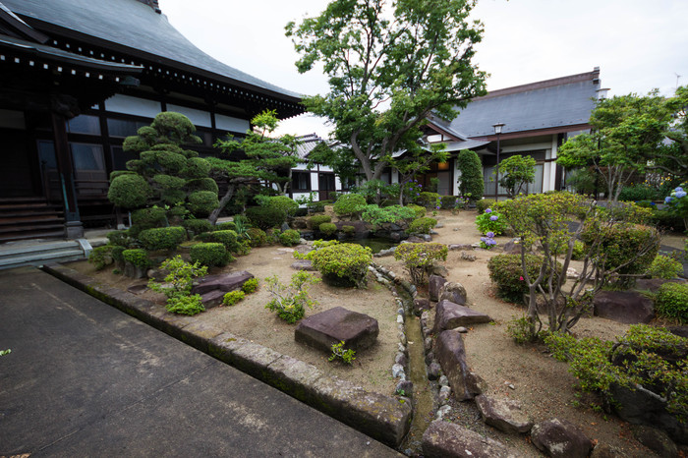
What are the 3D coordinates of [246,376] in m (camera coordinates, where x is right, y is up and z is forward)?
(-0.83, -1.25, 2.34)

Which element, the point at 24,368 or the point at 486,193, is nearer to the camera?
the point at 24,368

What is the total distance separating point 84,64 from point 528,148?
18775 millimetres

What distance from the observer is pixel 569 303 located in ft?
7.98

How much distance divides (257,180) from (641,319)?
313 inches

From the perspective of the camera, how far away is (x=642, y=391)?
5.64 ft

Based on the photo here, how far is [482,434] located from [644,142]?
8569 mm

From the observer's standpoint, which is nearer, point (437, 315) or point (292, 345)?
point (292, 345)

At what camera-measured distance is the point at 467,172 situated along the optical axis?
14977mm

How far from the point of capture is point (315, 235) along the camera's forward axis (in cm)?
1095

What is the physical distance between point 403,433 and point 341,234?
29.9 ft

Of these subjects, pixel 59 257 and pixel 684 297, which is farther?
pixel 59 257

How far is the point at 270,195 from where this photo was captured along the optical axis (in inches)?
367

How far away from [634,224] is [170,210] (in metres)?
7.36

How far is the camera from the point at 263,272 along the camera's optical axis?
5.21 m

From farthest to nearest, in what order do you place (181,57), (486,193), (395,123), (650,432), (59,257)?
(486,193), (395,123), (181,57), (59,257), (650,432)

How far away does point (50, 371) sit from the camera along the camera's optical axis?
2.43 meters

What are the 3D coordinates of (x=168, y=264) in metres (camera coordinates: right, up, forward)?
(-2.61, -0.53, 4.11)

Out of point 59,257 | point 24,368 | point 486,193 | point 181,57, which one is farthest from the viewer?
point 486,193

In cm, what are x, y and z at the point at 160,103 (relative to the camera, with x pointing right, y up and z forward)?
(-607, 415, 914)

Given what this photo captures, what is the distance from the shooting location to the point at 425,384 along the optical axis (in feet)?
8.48

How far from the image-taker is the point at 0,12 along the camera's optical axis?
555 centimetres

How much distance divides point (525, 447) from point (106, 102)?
38.2 ft
